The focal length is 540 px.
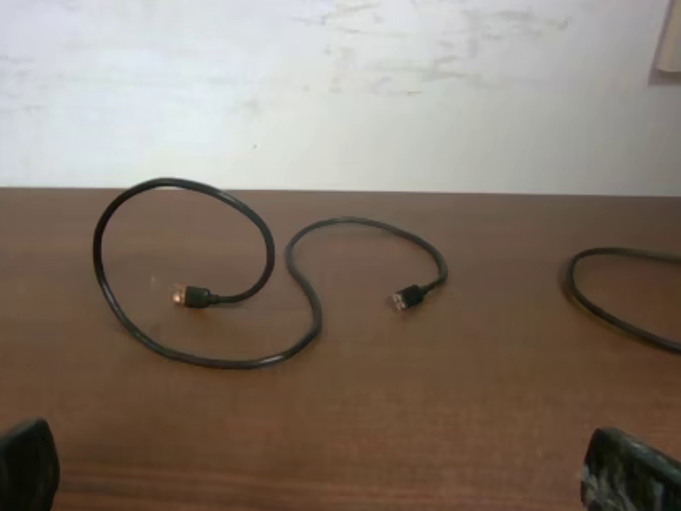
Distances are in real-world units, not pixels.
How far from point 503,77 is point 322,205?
23.1 centimetres

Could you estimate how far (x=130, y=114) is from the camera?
1.913 ft

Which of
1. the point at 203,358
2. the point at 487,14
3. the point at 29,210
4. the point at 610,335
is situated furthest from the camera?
the point at 29,210

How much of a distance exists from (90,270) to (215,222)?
134 millimetres

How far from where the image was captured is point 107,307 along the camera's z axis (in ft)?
1.385

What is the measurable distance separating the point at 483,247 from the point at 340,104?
0.214 m

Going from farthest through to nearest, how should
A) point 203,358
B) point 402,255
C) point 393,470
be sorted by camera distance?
point 402,255 > point 203,358 > point 393,470

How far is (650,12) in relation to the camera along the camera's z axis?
1.746 ft

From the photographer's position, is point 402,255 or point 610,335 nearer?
point 610,335

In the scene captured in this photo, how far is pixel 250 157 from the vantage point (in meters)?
0.608

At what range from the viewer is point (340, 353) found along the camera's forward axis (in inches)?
14.97

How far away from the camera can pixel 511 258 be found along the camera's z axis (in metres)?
0.501

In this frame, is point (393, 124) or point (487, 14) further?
point (393, 124)

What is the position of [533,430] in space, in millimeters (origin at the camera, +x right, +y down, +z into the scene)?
(114, 104, 322)

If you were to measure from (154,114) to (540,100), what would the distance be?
41.4cm

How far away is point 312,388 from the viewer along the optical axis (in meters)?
0.348

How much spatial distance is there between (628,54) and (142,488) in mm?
580

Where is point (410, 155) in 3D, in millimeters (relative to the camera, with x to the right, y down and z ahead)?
(77, -111, 606)

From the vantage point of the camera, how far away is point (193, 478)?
28.7cm

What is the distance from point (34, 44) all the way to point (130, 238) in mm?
233

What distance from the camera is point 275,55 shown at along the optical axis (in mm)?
554

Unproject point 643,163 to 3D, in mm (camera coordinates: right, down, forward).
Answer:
(337, -102, 610)

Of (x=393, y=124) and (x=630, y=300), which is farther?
(x=393, y=124)
